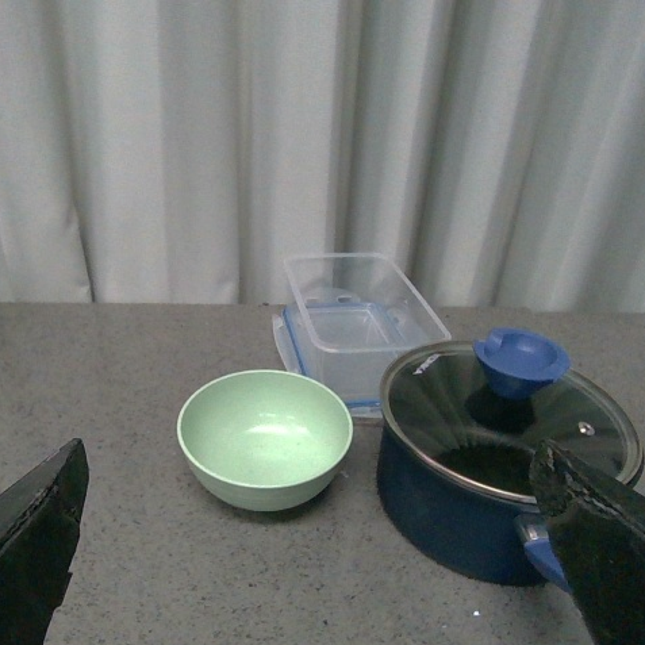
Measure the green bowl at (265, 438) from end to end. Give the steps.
Real size ~ 13.5 cm
Endpoints: (187, 400), (336, 474)
Size in the image = sqrt((336 - 187)**2 + (474 - 400)**2) = 166 px
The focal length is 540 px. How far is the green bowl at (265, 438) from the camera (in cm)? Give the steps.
Distance from the camera = focal length * real size / size in the image = 540 * 13.5 / 166 = 43.9 cm
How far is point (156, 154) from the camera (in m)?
0.610
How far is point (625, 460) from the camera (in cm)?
33.6
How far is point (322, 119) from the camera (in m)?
0.592
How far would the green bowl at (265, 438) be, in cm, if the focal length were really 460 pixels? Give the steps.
Distance from the camera = focal length * real size / size in the image = 460 * 13.5 / 166 = 37.4 cm
